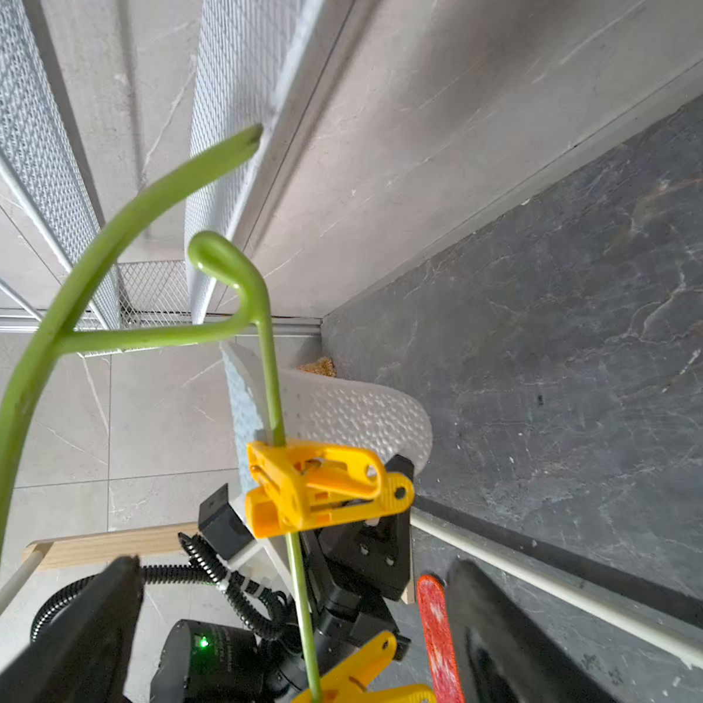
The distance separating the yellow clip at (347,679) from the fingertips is 19.0 centimeters.
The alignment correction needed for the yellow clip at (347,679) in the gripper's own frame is 2.8 centimeters to the right and 17.6 centimeters down.
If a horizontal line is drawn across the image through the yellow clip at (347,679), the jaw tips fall above it.
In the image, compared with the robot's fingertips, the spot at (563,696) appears lower.
